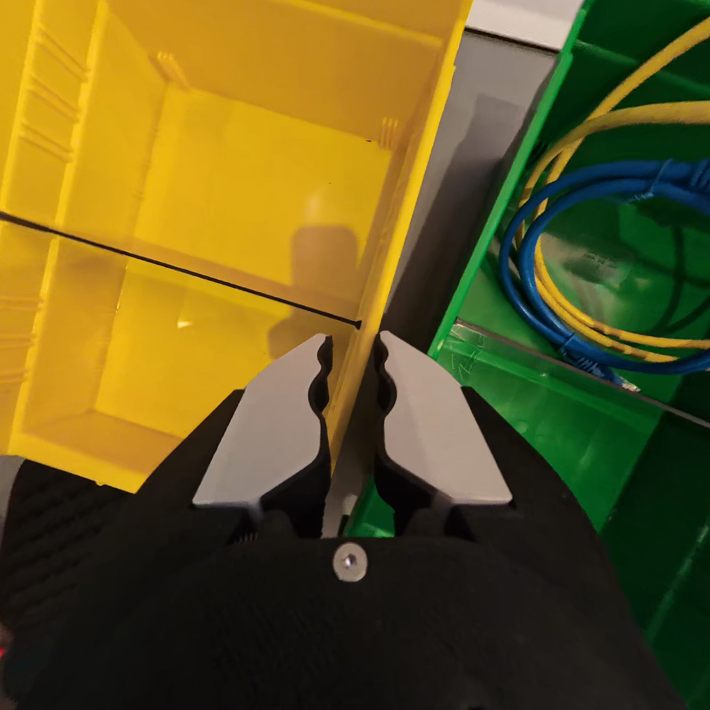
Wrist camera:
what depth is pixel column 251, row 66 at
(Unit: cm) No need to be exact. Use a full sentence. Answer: In camera coordinates, pixel column 251, row 66 has a depth of 18cm.
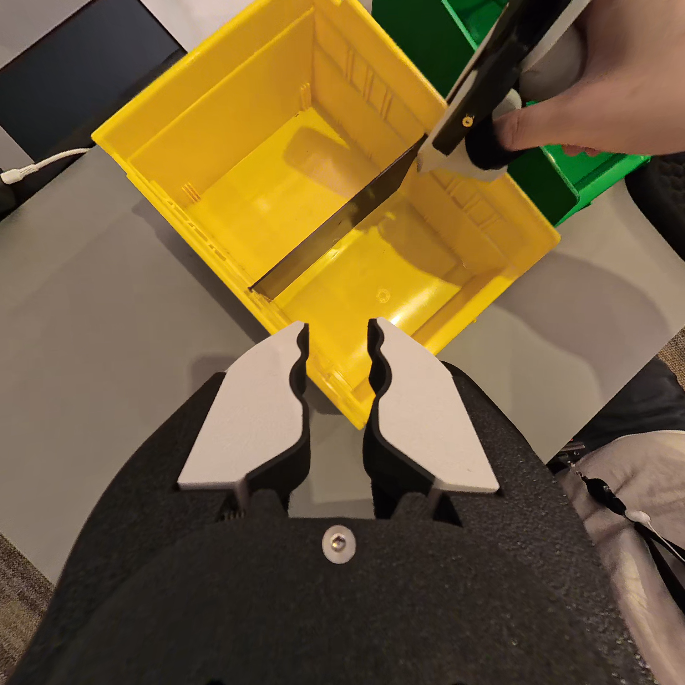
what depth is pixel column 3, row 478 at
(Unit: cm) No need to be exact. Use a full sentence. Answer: In camera coordinates, pixel column 3, row 478 has a depth of 28cm.
